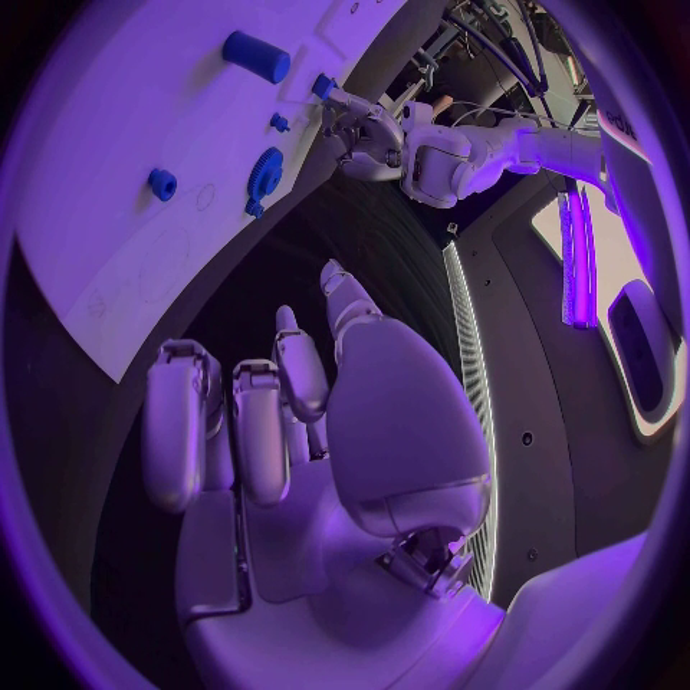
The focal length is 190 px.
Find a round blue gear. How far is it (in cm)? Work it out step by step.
Pixel: (266, 173)
Edge pixels: (253, 200), (278, 150)
Size in pixels = √((278 − 253)² + (200 − 150)²) = 56 px
Actual size ≈ 6.0 cm
Distance = focal length × actual size / size in pixels = 190 × 6.0 / 56 = 20.4 cm
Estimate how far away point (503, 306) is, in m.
1.50
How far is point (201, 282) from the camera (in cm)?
23.1
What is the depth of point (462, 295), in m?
2.01
